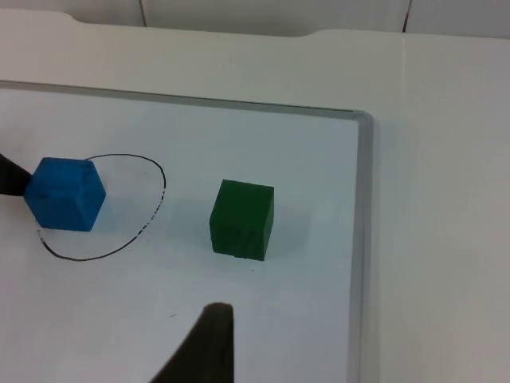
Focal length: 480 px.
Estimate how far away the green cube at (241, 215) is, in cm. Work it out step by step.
True span ~ 6.6 cm
Edges: (235, 256), (247, 183)
Apparent span = sqrt((247 - 235)**2 + (256 - 183)**2) = 74 px
Distance from the camera = focal length * true span / apparent span = 480 * 6.6 / 74 = 42.8 cm
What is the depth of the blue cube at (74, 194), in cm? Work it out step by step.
True span ~ 7.5 cm
Edges: (25, 190), (104, 197)
Apparent span = sqrt((104 - 25)**2 + (197 - 190)**2) = 79 px
Distance from the camera = focal length * true span / apparent span = 480 * 7.5 / 79 = 45.6 cm
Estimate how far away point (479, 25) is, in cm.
68.6
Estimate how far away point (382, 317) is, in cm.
39.8
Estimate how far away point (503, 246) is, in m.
0.442
